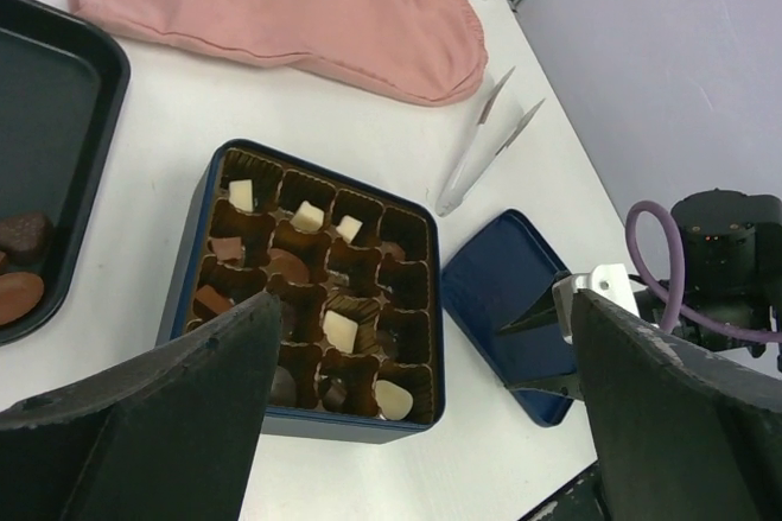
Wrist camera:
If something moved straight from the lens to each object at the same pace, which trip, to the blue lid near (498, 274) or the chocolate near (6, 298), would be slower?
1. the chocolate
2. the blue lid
2.

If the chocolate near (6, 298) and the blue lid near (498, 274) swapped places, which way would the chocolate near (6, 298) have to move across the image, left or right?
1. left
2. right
2.

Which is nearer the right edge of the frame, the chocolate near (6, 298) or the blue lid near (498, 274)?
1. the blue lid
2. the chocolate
1.

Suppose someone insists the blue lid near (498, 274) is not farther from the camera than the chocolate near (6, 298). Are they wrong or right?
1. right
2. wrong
2.

